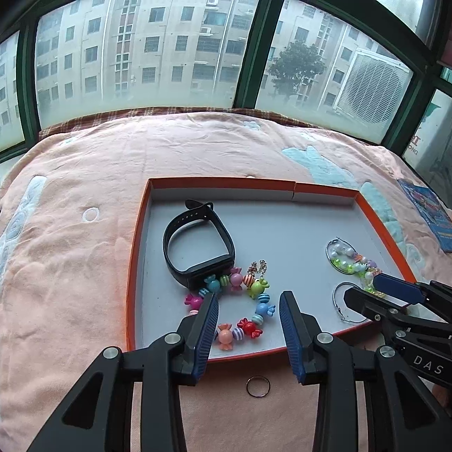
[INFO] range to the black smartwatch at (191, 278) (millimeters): 161
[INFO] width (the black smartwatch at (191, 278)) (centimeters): 6.5
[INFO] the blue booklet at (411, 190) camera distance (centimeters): 43.5
